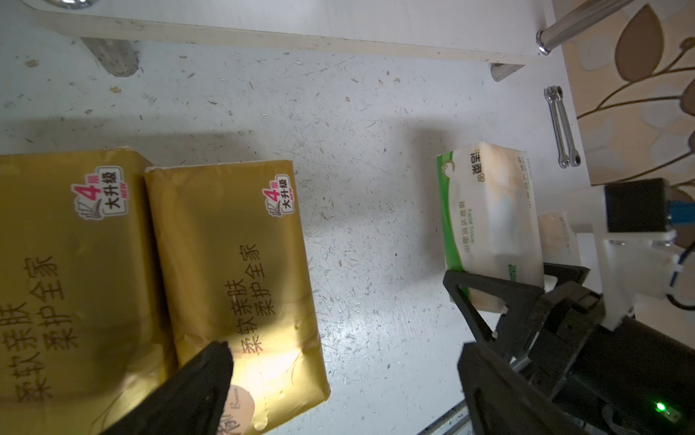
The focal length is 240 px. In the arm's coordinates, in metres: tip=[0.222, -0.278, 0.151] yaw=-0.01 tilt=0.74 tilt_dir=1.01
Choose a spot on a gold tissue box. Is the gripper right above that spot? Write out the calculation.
Gold tissue box: at (225, 210)
Where the gripper would land: (302, 317)
Offset right in the picture ~ -0.047 m
Offset up in the picture ~ 0.061 m
Picture right, in the arm's axes = (cos(yaw), sin(yaw)) = (cos(-0.01), sin(-0.01)) = (1.000, -0.010)
Picture up, in the arm's axes = (-sin(yaw), cos(yaw)) = (0.010, 1.000)
Move = offset right * picture right + offset up * picture up = -0.047 * (1.000, -0.010) + 0.061 * (0.010, 1.000) = (-0.046, 0.061) m
Target = tip + move = (0.222, -0.278) + (-0.046, 0.061) = (0.176, -0.217) m
Distance to move = sqrt((-0.046)**2 + 0.061**2) = 0.076 m
Lined up (within 0.02 m)? 0.076 >= 0.02, so no
